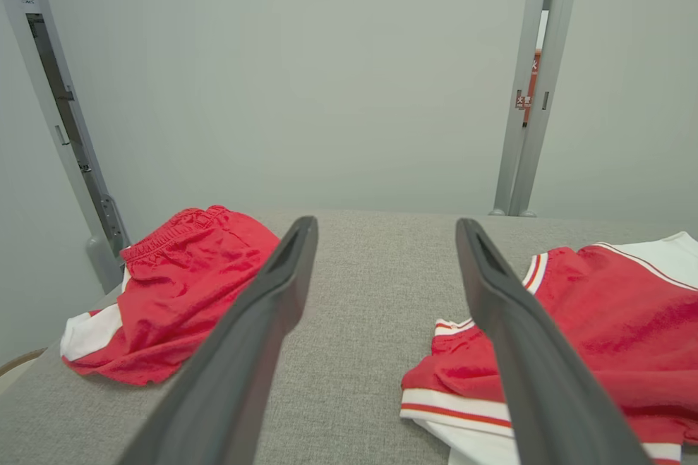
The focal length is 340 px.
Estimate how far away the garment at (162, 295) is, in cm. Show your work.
Actual span ≈ 19.3 cm
Edge pixels: (101, 373), (230, 211)
Span in the image = √((230 - 101)² + (373 - 211)²) = 207 px
Distance from the camera = focal length · actual span / span in the image = 340 · 19.3 / 207 = 31.7 cm
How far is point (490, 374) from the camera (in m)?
0.218
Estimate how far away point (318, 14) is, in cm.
63.4
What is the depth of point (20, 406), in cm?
23.2
